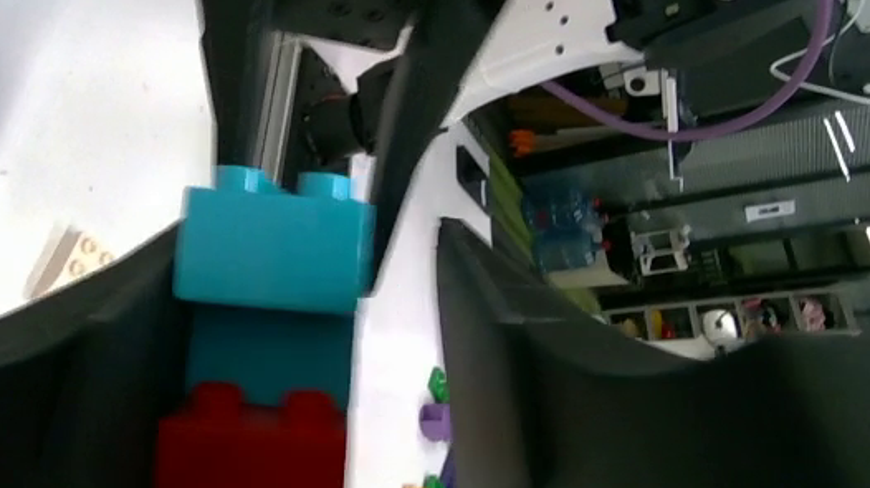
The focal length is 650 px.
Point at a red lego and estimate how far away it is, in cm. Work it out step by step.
Position in the image: (247, 475)
Endpoints: (156, 460), (342, 473)
Size in the image = √((342 − 156)² + (473 − 460)²) = 186 px
Physical size ≈ 3.1 cm
Distance from the camera = focal length × physical size ÷ size in the image = 650 × 3.1 ÷ 186 = 10.8 cm
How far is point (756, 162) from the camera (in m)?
4.069
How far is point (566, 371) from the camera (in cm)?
6.1
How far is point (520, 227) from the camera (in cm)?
430.2
